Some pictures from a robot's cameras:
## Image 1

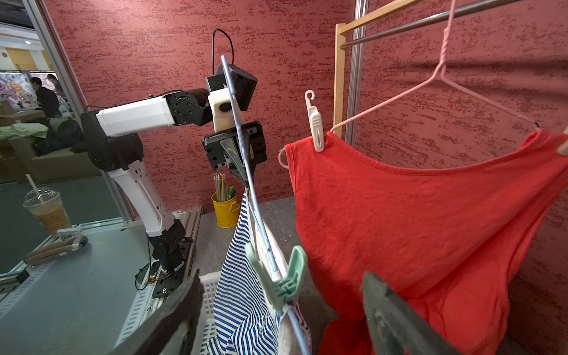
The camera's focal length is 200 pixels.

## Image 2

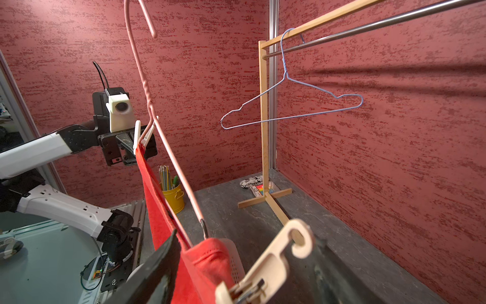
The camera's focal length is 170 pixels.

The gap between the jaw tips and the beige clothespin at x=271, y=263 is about 0.018 meters.
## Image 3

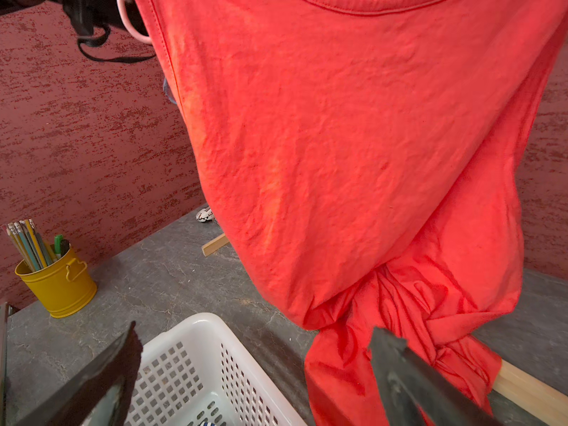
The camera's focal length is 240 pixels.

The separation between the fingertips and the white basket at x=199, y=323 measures 0.238 meters.
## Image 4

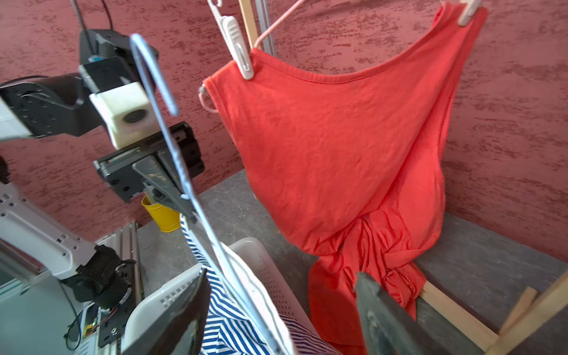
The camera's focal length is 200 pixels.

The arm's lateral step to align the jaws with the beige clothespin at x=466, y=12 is 0.242 meters right.
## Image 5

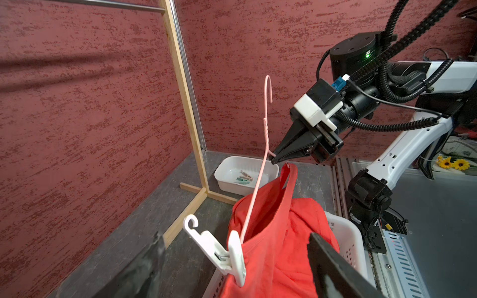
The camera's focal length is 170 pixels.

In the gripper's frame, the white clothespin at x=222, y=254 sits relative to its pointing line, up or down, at 0.048 meters down.
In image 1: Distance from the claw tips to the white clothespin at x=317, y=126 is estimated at 0.207 meters.
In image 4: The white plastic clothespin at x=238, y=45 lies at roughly 0.211 meters from the camera.
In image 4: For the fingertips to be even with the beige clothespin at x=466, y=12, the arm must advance 0.260 meters.
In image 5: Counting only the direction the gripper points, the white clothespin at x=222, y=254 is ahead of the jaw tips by 0.024 meters.
